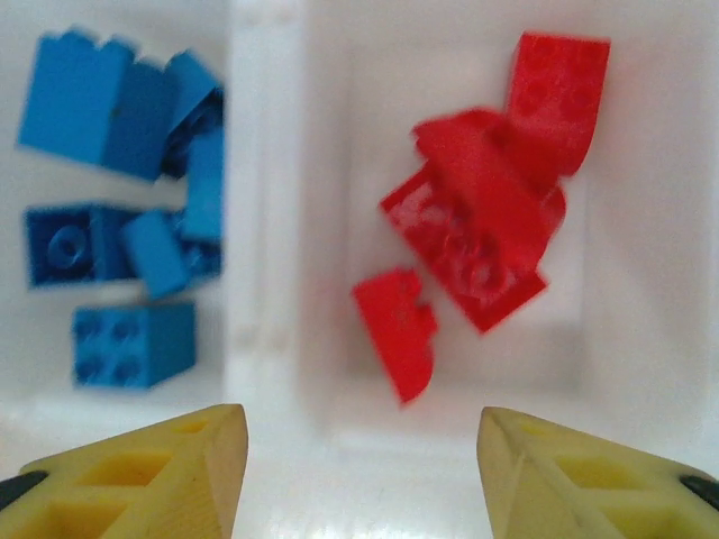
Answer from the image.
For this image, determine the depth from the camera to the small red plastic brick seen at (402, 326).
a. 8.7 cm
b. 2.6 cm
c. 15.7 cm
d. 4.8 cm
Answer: c. 15.7 cm
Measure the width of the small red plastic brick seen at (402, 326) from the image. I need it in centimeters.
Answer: 2.4 cm
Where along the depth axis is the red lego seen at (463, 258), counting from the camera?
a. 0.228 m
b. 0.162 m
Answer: b. 0.162 m
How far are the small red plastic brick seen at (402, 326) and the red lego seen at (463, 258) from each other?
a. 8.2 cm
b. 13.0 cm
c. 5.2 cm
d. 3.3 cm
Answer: d. 3.3 cm
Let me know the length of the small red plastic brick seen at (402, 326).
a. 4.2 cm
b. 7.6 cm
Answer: a. 4.2 cm
